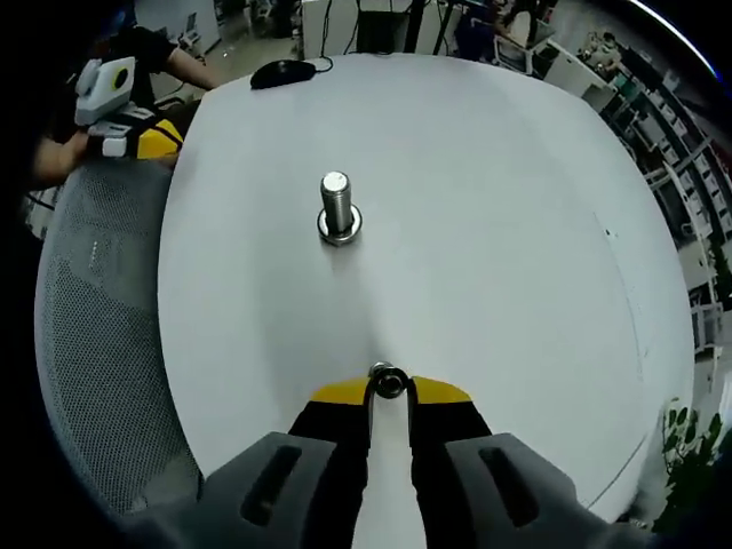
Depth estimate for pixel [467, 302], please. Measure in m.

About 0.189 m

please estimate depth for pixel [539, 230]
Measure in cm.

About 22.0 cm

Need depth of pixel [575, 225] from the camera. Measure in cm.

About 23.2 cm

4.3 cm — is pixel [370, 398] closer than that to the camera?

No

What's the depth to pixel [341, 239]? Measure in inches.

About 7.1 in

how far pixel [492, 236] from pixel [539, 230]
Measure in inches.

About 2.7 in

